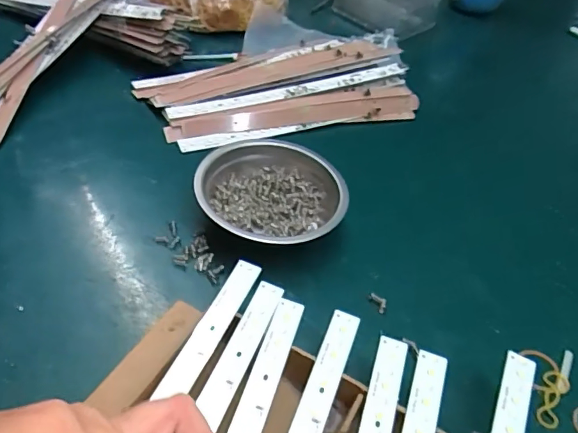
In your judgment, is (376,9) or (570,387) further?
(376,9)

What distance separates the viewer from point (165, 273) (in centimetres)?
37.3

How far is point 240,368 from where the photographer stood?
0.937 feet

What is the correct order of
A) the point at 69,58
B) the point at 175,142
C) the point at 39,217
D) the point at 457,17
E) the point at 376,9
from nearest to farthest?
the point at 39,217 → the point at 175,142 → the point at 69,58 → the point at 376,9 → the point at 457,17

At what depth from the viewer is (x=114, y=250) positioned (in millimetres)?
379

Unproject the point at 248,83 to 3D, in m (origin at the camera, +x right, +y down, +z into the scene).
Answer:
(-0.047, -0.150, 0.540)

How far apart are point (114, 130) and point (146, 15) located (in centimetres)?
14.4

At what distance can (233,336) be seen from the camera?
0.987 feet

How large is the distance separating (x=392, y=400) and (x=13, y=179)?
37.3 cm

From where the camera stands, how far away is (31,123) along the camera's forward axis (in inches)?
18.53

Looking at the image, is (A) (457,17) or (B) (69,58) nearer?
(B) (69,58)

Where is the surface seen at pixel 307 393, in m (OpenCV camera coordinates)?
(0.011, 0.107, 0.281)

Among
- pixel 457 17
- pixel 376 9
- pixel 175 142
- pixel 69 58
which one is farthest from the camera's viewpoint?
pixel 457 17

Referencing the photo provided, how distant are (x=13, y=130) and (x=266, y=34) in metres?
0.38

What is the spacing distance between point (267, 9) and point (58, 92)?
319 mm

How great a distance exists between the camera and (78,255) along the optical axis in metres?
0.37

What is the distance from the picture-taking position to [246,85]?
53.9cm

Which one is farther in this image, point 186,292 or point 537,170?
point 537,170

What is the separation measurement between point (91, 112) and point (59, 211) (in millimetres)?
153

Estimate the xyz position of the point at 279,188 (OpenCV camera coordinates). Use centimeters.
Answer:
(-1.0, -2.6, 44.7)

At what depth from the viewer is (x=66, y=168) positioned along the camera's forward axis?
1.435ft

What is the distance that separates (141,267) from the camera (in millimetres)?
374

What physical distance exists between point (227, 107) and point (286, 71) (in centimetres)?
9.3
